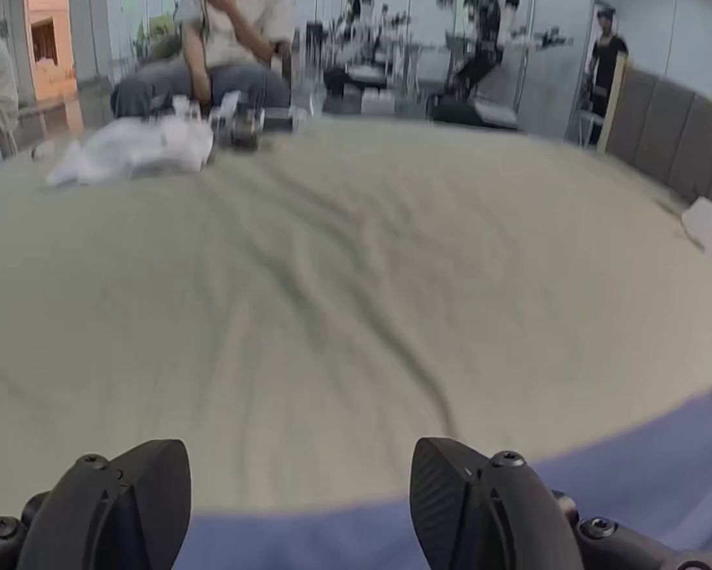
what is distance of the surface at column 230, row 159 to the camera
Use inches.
26.0 inches.
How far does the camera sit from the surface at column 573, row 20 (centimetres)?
212.1 centimetres.
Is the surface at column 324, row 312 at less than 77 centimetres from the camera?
Yes.
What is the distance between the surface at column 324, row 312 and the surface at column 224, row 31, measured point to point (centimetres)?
139.8 centimetres.
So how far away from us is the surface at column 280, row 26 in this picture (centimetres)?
126.6 centimetres.
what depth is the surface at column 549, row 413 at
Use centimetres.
28.3 centimetres.
